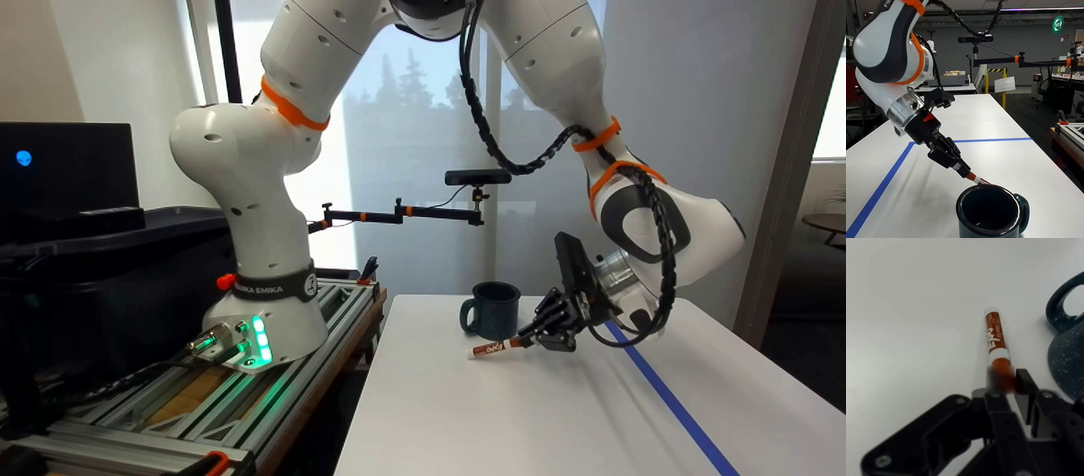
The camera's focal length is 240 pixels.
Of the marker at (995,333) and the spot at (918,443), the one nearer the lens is the spot at (918,443).
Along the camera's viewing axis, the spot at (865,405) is 20 cm out.
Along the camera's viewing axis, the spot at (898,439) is 9 cm out.
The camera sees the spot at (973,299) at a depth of 28 cm.
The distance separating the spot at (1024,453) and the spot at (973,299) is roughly 22 cm.
